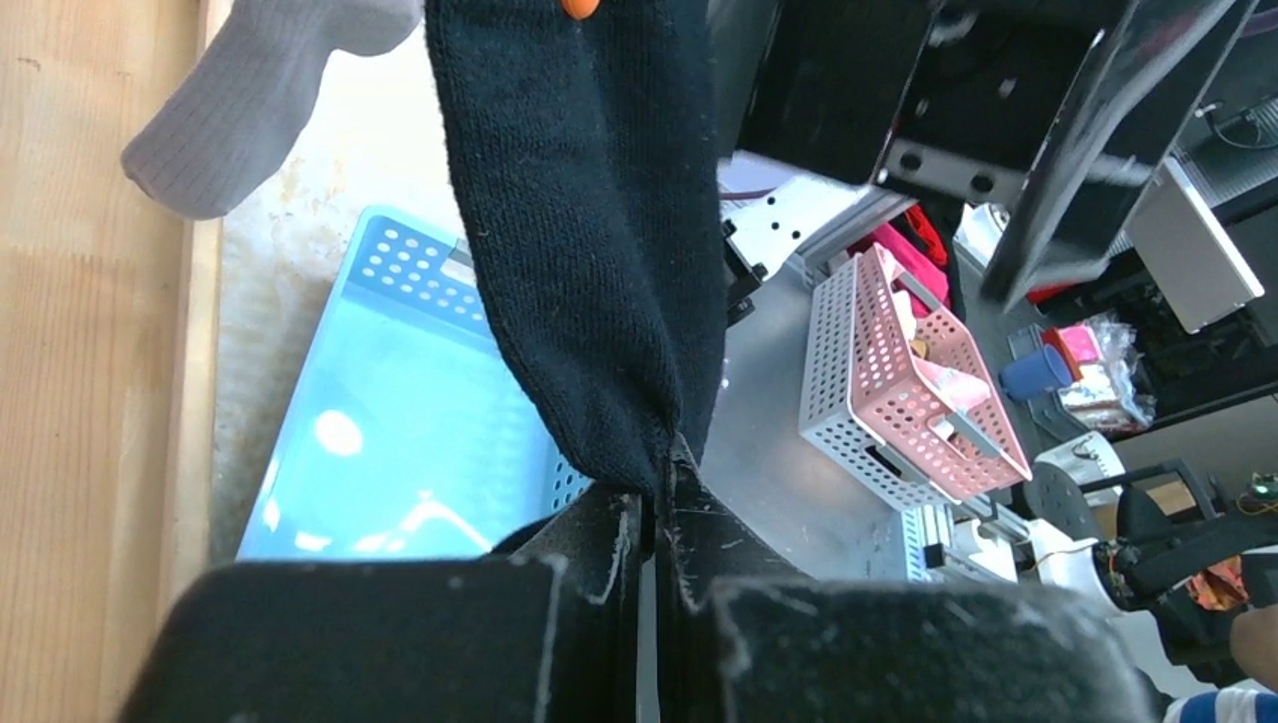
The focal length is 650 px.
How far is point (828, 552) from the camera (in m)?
0.709
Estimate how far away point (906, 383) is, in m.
0.657
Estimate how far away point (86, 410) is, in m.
0.354
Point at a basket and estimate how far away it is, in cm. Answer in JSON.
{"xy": [867, 390], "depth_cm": 70.0}
